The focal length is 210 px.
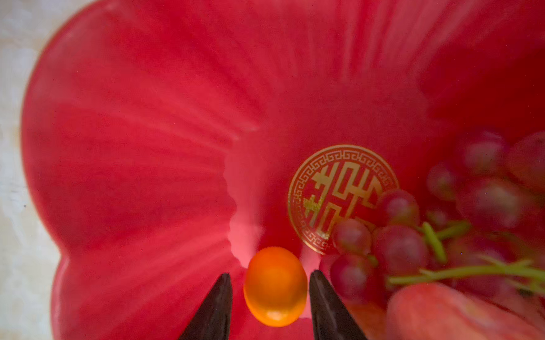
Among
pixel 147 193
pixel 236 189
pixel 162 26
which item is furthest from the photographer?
pixel 236 189

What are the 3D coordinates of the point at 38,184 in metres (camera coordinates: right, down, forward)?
(-0.084, 0.005, 0.074)

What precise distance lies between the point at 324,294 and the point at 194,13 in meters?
0.107

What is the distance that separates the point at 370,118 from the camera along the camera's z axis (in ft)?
0.349

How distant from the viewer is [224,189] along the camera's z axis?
0.116 m

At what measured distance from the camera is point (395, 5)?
0.083 metres

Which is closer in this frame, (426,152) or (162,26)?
(162,26)

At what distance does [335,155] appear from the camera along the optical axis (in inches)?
4.34

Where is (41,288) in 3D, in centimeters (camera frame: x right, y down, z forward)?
(-15.9, 7.6, 14.2)

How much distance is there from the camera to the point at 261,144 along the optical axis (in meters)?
0.112

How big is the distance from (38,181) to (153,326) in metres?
0.074

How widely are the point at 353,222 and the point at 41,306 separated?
0.705 ft

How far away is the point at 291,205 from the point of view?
0.381 feet

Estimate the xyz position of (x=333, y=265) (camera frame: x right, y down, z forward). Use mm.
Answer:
(27, 40, 93)

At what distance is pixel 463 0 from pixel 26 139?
0.543 ft

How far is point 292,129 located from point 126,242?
9.1cm

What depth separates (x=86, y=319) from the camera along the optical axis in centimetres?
8.4

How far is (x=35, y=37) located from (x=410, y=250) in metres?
0.218

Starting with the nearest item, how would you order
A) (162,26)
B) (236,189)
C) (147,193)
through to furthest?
(162,26)
(147,193)
(236,189)

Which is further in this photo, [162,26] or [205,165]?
[205,165]

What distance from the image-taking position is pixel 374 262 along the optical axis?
0.087m

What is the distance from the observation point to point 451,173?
9.0 cm

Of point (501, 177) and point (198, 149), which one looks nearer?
point (501, 177)
